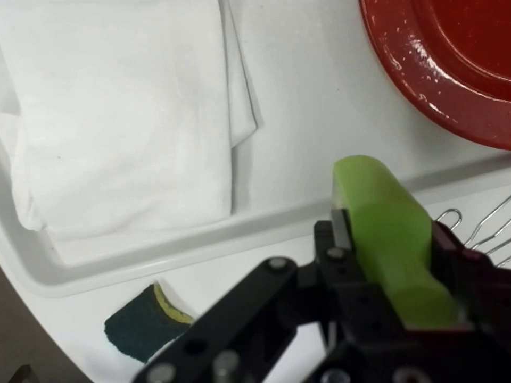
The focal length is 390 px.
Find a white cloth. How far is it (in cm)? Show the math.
Position in the image: (118, 63)
Opposite edges: (21, 121), (248, 99)
Size in pixels = √((248 − 21)² + (121 − 99)²) = 228 px
Actual size ≈ 15.6 cm
Depth = focal length × actual size ÷ size in pixels = 390 × 15.6 ÷ 228 = 26.7 cm
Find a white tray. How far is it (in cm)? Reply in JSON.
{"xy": [334, 110], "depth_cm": 29.0}
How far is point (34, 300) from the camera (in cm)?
36.6
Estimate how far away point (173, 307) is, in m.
0.362
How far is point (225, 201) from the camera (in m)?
0.303
